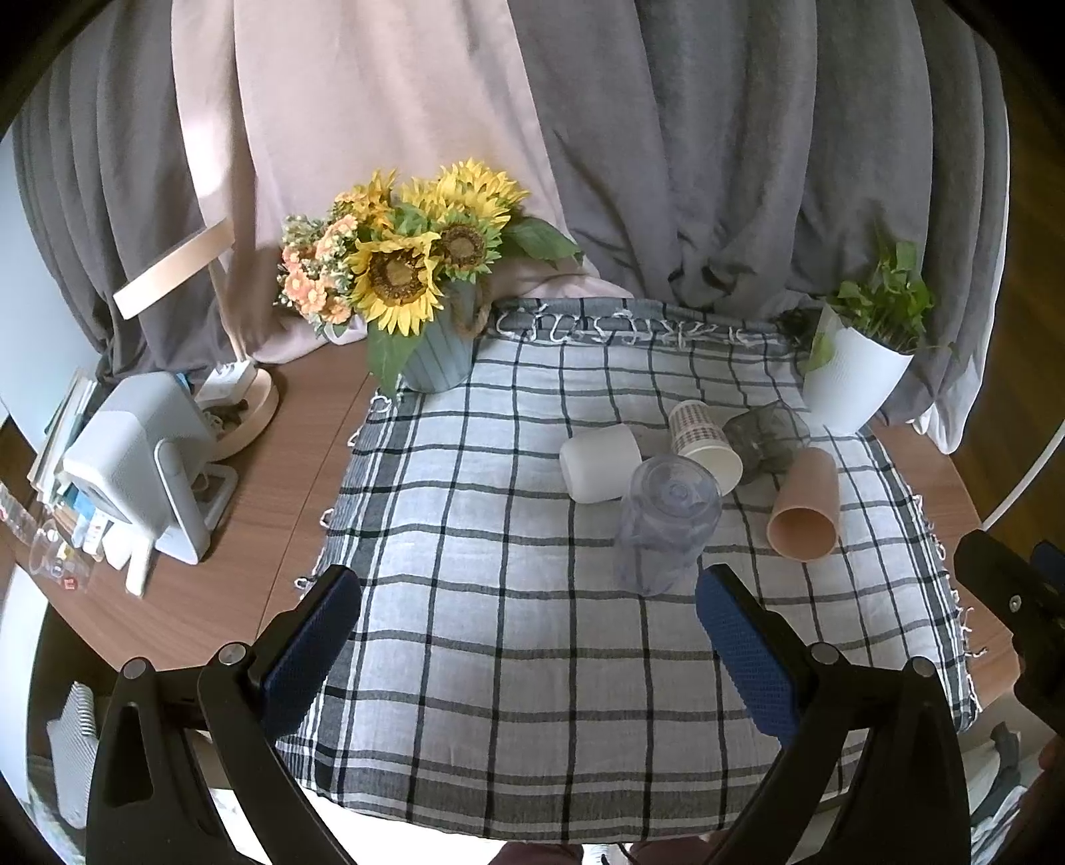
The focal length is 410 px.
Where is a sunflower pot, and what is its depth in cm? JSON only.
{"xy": [441, 361], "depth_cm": 47.8}
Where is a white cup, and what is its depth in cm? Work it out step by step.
Location: (597, 460)
Edge pixels: (562, 475), (641, 455)
Apparent span = √((641 − 562)² + (475 − 455)²) = 81 px
Physical span ≈ 7.3 cm
Distance = focal length × physical span / apparent span = 410 × 7.3 / 81 = 37.0 cm
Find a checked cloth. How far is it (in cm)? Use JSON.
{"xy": [497, 694], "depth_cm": 28.0}
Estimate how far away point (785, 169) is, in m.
0.313
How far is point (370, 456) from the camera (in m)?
0.448
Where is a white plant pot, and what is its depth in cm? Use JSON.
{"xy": [845, 392], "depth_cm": 39.8}
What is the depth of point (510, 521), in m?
0.385
